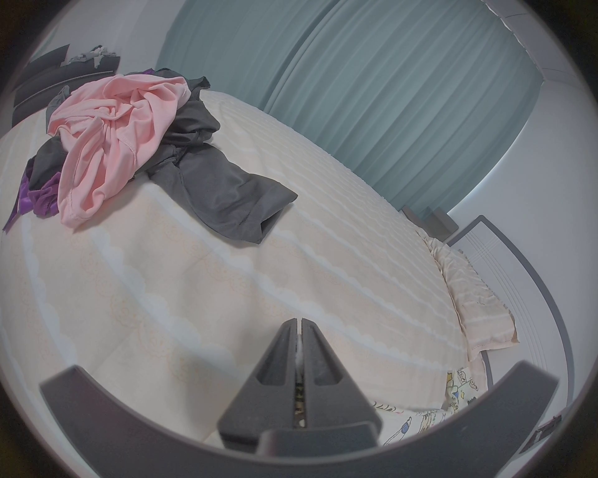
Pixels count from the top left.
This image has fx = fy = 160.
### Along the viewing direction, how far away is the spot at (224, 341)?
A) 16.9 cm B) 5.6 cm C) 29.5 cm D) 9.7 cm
D)

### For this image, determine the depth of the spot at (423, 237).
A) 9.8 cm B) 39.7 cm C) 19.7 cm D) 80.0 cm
D)

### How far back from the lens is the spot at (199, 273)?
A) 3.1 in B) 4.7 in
B)

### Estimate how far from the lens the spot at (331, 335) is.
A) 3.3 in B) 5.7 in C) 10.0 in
B)

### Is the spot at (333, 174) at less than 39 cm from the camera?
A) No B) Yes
A)

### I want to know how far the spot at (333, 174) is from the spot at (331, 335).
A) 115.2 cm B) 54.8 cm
B)

